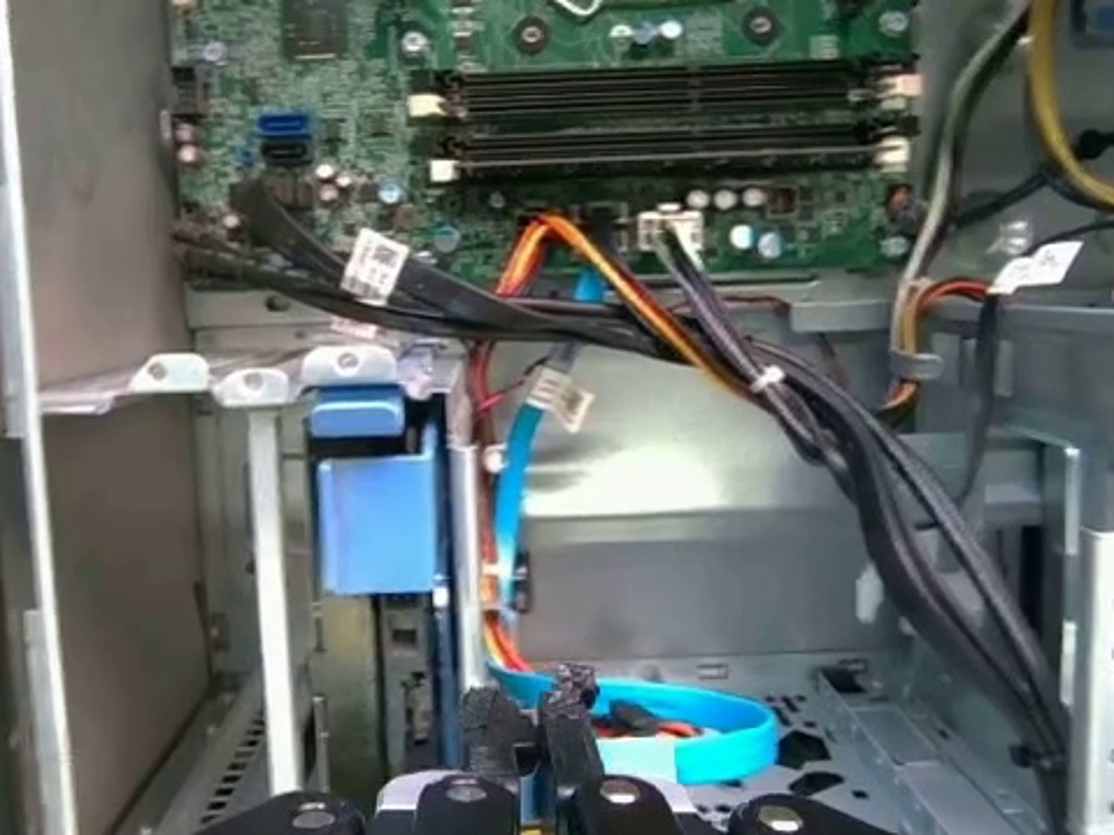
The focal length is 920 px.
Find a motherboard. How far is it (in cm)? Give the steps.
Location: (461, 17)
Endpoints: (173, 39), (912, 39)
Size in pixels = 912 − 173 = 739 px
True size ≈ 24.3 cm
Distance from the camera = focal length × true size / size in pixels = 920 × 24.3 / 739 = 30.3 cm
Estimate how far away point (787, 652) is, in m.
0.34
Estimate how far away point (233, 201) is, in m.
0.27
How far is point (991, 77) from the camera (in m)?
0.29
